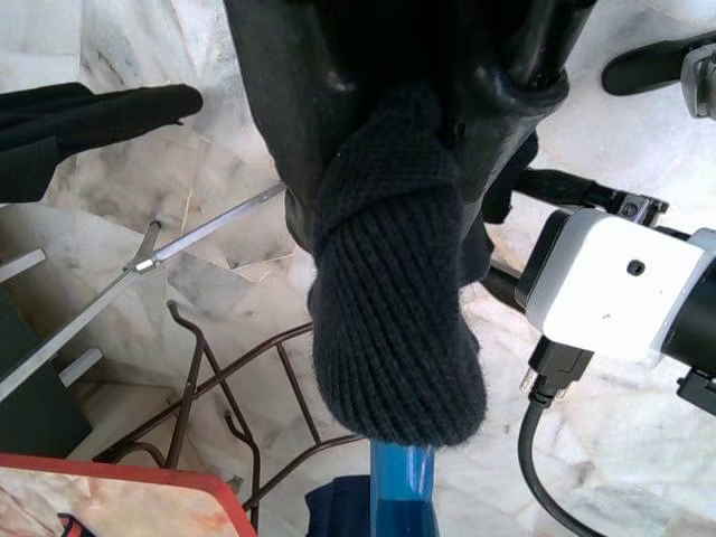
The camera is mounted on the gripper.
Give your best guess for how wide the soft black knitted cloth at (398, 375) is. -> The true width of the soft black knitted cloth at (398, 375) is 1.8cm.
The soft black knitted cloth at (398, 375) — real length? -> The maximum extent of the soft black knitted cloth at (398, 375) is roughly 4.0cm.
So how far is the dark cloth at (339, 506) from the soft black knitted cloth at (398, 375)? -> The Euclidean distance from the dark cloth at (339, 506) to the soft black knitted cloth at (398, 375) measures 72.2cm.
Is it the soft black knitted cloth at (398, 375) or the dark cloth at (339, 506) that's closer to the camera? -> In the depth comparison of the soft black knitted cloth at (398, 375) and the dark cloth at (339, 506), the closer one is the soft black knitted cloth.
